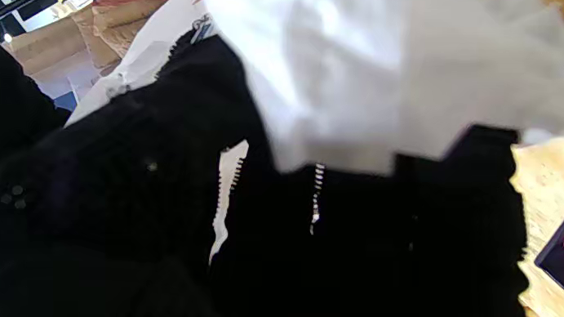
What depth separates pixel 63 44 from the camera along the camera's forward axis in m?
0.930

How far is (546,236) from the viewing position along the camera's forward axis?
352 mm

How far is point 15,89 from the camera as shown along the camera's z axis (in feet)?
0.608

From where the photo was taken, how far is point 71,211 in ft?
0.202

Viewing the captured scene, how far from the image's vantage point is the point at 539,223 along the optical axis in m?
0.349

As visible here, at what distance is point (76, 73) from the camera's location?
854 mm

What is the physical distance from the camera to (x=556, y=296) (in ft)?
1.288

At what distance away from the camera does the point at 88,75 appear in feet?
2.766
